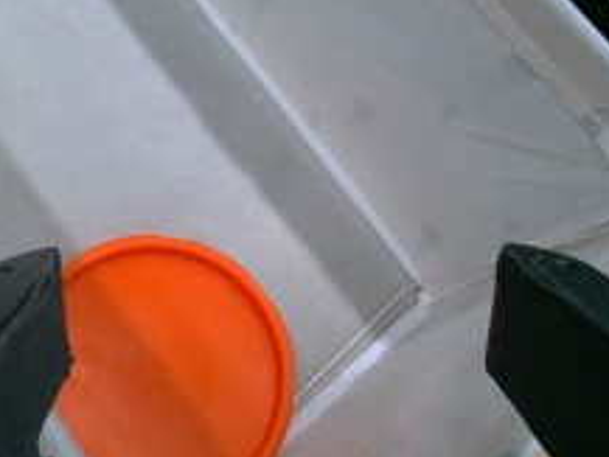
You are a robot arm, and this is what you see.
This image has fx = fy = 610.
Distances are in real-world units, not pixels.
The spot at (91, 127) and the spot at (85, 253): distance? Answer: Roughly 8.7 cm.
Where in the image do you see the orange disc, and how far from the camera (in centimetres)? Answer: (175, 377), 32.1 cm
how far between the spot at (71, 278) and the spot at (116, 253) Answer: About 2.8 cm, straight-line.
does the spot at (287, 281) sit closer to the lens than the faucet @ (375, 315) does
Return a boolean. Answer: This photo doesn't show any faucet.
